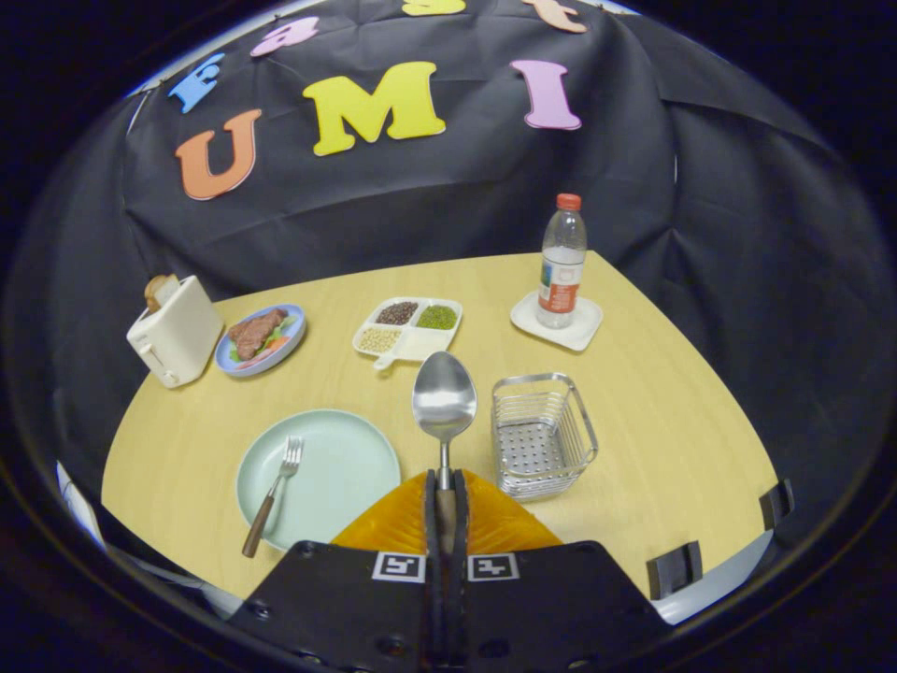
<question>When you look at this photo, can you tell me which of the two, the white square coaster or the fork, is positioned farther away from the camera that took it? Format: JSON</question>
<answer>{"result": "white square coaster"}</answer>
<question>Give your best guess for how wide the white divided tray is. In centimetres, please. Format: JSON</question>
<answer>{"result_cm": 17.9}</answer>
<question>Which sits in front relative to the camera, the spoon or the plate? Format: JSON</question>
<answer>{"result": "spoon"}</answer>
